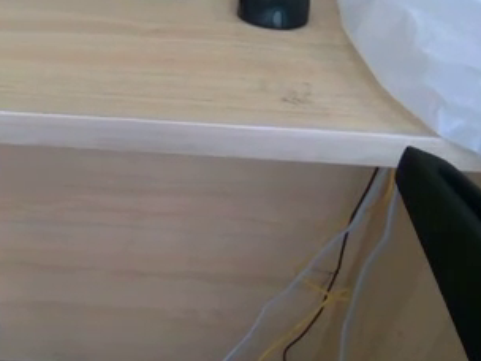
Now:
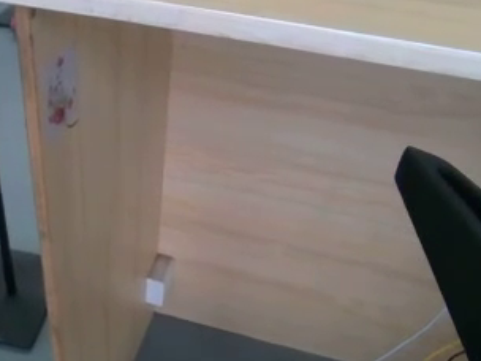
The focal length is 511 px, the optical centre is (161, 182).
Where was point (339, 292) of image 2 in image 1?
[170, 304]
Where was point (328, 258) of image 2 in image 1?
[150, 275]
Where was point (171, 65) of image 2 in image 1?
out of view
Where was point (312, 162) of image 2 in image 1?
[106, 181]
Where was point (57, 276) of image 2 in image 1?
out of view
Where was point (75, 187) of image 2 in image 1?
out of view
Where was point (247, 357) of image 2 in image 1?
out of view
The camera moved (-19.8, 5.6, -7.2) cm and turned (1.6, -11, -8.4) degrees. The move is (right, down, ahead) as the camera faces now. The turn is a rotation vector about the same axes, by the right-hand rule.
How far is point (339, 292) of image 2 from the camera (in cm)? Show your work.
In image 1: (170, 304)
Lens distortion: small
With the camera's turn undone = (170, 304) rotated by (-1.6, 11, 8.4) degrees = (250, 329)
Shift in x = 250 - 339 = -89 px
Pixels from centre = 250 - 161 = 89 px
Depth = (focal length * move right - pixels from centre * move ahead) / shift = (511 * (-19.8) - 89 * (-7.2)) / (-89) = (-10117.8 - (-640.8)) / (-89) = -9477 / (-89) = 106.5 cm
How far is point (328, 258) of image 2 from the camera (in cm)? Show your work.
In image 1: (150, 275)
Lens distortion: small
With the camera's turn undone = (150, 275) rotated by (-1.6, 11, 8.4) degrees = (234, 296)
Shift in x = 234 - 328 = -94 px
Pixels from centre = 234 - 161 = 73 px
Depth = (focal length * move right - pixels from centre * move ahead) / shift = (511 * (-19.8) - 73 * (-7.2)) / (-94) = (-10117.8 - (-525.6)) / (-94) = -9592.2 / (-94) = 102.0 cm
